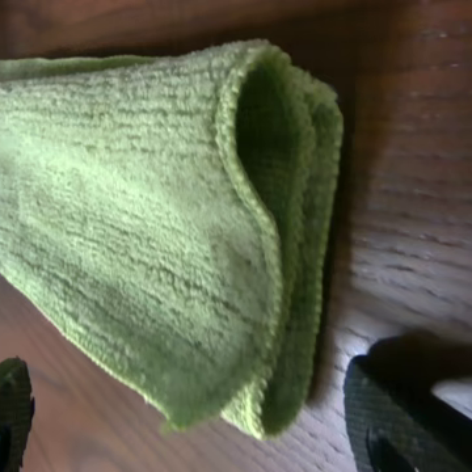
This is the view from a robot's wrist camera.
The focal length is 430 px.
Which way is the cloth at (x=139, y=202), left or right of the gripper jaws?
Left
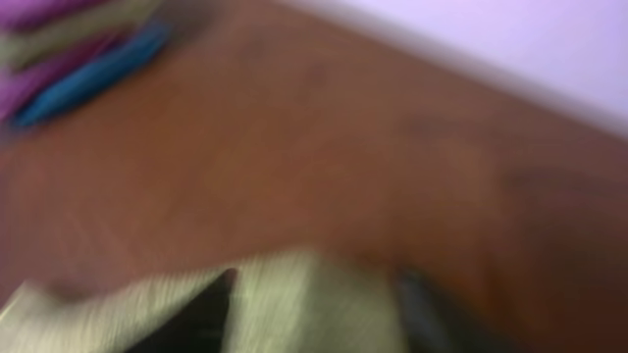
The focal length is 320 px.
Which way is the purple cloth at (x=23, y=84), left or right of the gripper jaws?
Left
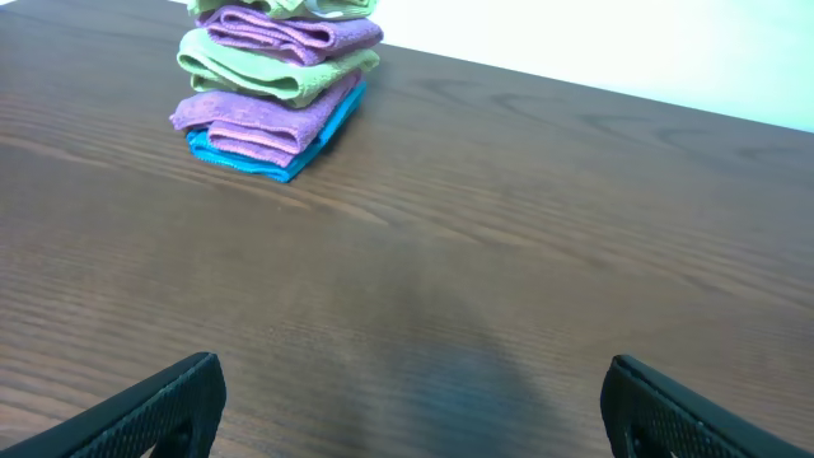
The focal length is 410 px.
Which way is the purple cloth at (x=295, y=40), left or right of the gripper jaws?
Left
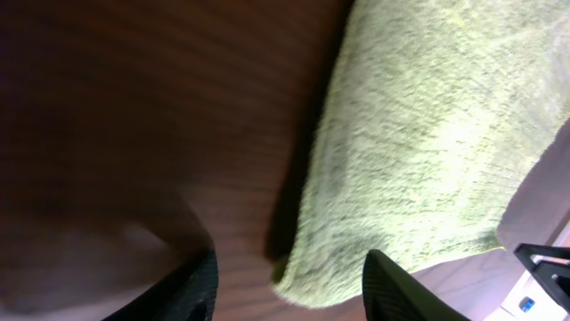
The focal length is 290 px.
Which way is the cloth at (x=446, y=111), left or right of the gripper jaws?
Right
